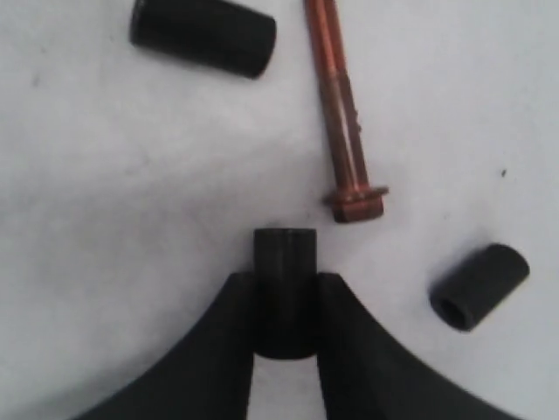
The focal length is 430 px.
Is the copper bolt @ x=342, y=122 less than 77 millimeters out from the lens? No
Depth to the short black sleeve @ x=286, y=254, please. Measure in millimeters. 110 millimeters
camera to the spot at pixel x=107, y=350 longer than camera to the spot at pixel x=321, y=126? No
